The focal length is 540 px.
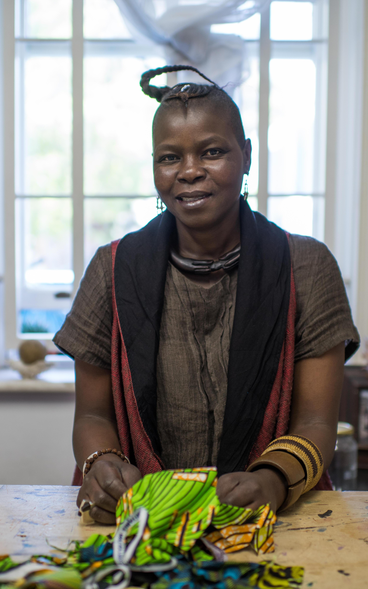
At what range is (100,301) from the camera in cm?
122

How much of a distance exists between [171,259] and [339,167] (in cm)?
160

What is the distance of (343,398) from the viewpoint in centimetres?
208

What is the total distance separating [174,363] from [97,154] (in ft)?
5.49

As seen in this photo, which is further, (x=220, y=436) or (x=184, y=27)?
(x=184, y=27)

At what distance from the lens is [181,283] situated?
1244 millimetres

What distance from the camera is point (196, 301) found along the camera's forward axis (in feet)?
4.00

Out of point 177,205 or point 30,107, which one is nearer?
point 177,205

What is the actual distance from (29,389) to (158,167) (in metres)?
1.50

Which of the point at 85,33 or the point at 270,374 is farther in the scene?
the point at 85,33

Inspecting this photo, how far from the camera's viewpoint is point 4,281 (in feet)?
8.45

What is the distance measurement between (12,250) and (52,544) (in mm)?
1994

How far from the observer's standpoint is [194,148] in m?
1.11

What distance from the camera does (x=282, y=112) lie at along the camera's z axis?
101 inches

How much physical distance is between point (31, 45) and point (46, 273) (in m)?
1.10

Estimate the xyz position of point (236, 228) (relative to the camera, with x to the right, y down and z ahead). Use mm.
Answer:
(125, -156, 1275)

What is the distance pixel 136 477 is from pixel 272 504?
8.7 inches

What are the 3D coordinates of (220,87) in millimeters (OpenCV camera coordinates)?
(109, -616, 1600)

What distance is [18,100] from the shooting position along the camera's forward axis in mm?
2590

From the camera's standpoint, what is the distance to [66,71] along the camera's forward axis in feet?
8.54

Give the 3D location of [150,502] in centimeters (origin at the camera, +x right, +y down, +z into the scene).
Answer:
(-5, 28, 72)
